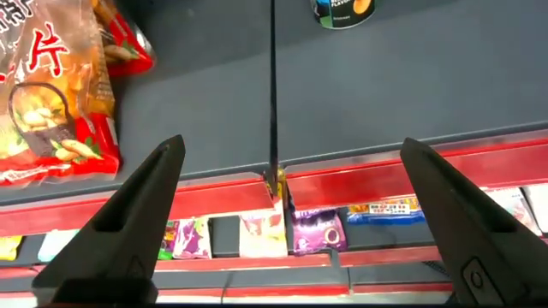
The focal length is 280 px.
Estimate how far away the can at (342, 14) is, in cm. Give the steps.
Real span ≈ 5.5 cm
Edge pixels: (314, 14), (371, 14)
Apparent span = 371 − 314 = 57 px
Distance from the camera = focal length × real span ÷ apparent span = 280 × 5.5 ÷ 57 = 27.0 cm
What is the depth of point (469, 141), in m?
0.20
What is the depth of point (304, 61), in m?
0.28
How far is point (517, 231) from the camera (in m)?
0.08
